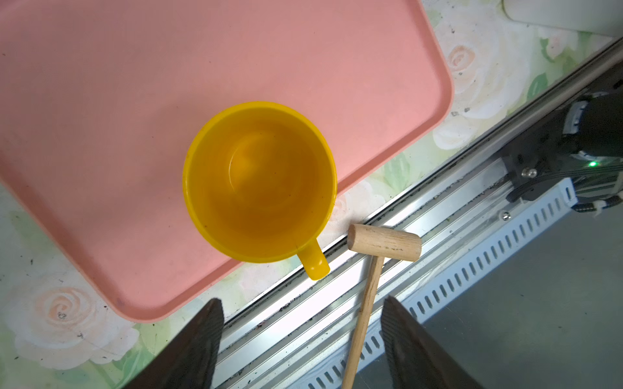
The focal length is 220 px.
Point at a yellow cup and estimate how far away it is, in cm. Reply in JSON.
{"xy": [259, 182], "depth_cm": 20.4}
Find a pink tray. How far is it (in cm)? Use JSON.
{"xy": [101, 100], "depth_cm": 18.8}
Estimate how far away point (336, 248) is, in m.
0.234
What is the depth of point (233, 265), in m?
0.211
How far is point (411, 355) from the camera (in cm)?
7.2
